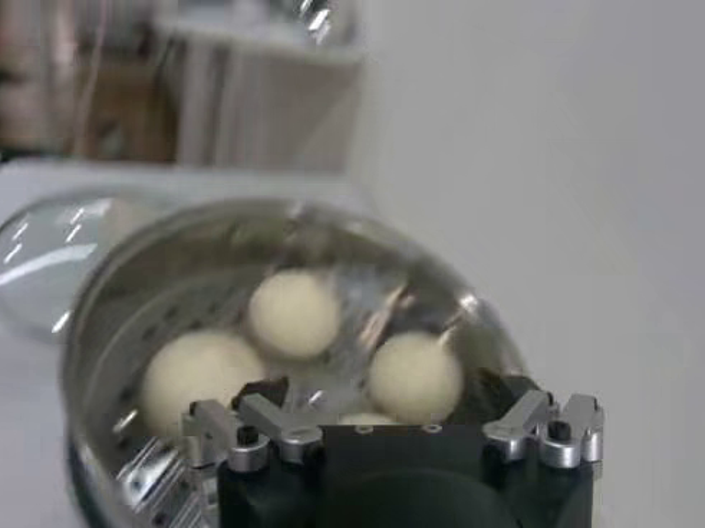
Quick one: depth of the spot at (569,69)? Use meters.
The camera is 0.539 m from the spot at (569,69).
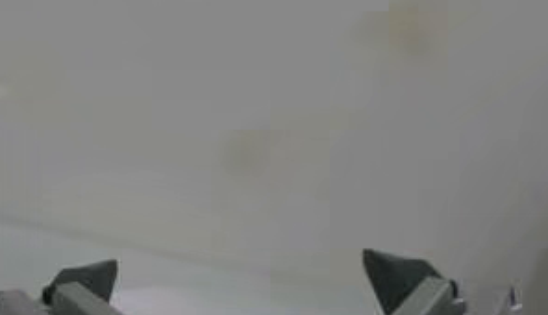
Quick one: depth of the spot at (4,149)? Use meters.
The camera is 0.693 m from the spot at (4,149).
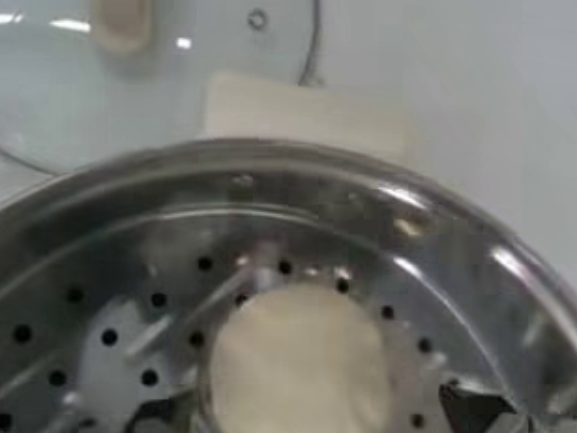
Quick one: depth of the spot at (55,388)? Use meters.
The camera is 0.242 m from the spot at (55,388).
